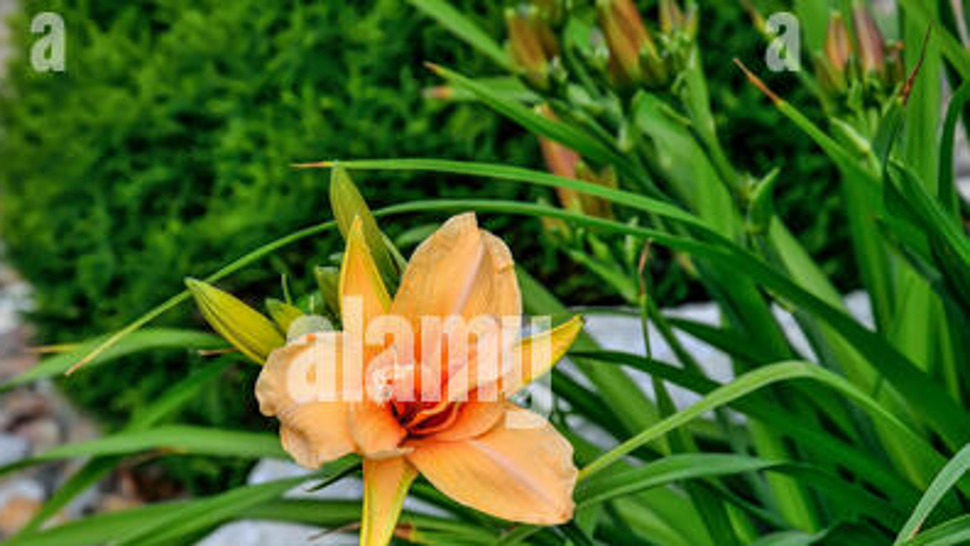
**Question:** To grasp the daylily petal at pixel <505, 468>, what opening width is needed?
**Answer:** Approximately 1.4 inches.

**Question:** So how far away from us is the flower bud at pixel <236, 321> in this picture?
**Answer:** Approximately 26.6 inches.

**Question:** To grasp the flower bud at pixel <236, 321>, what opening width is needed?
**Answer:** Approximately 0.5 inches.

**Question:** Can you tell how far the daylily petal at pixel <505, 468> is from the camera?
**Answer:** Approximately 26.3 inches.

